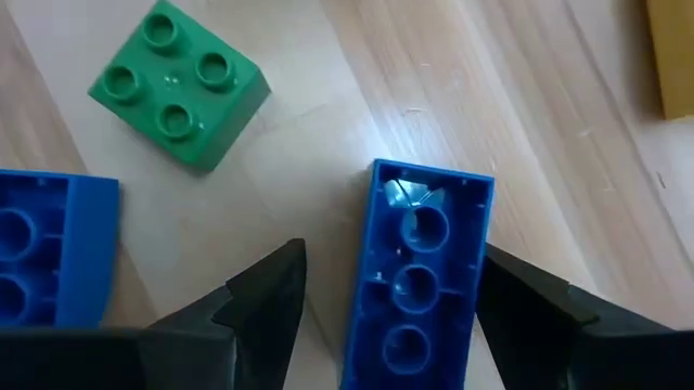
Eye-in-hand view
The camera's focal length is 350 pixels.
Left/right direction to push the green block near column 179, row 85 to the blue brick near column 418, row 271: right.
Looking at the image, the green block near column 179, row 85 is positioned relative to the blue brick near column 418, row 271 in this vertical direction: up.
